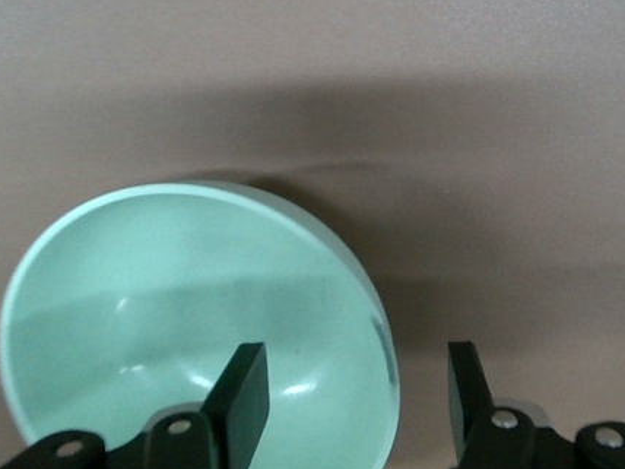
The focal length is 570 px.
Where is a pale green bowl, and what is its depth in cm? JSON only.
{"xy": [130, 304], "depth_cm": 22.6}
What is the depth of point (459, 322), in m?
0.226
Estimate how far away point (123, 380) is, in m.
0.226
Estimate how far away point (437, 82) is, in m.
0.205
